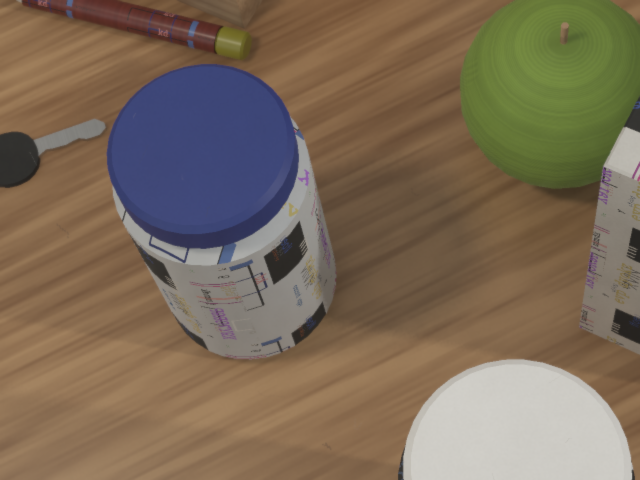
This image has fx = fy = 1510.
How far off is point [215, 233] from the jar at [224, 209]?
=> Best guess: 0.008 m.
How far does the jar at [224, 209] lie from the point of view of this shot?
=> The depth is 0.444 m.
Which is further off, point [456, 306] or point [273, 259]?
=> Point [456, 306] is further.
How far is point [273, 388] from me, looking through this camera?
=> 0.540 m, roughly.
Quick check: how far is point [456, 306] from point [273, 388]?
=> I get 0.072 m.
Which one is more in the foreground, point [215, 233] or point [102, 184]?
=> Point [215, 233], by the look of it.
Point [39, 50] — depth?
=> Roughly 0.607 m from the viewpoint.
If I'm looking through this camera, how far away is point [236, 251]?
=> Roughly 0.458 m from the viewpoint.
